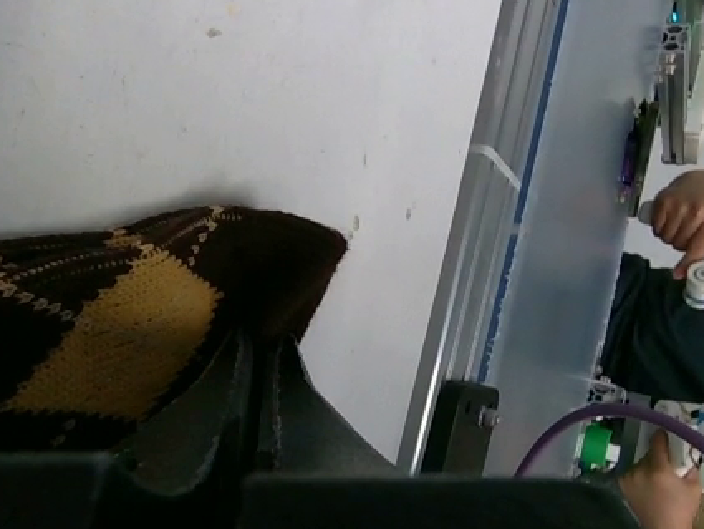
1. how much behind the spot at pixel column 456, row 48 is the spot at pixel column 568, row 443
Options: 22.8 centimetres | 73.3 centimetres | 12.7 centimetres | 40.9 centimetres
40.9 centimetres
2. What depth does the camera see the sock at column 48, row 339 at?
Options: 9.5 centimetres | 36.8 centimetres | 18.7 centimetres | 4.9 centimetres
9.5 centimetres
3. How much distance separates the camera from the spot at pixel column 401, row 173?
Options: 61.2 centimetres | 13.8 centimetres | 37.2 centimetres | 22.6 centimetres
22.6 centimetres
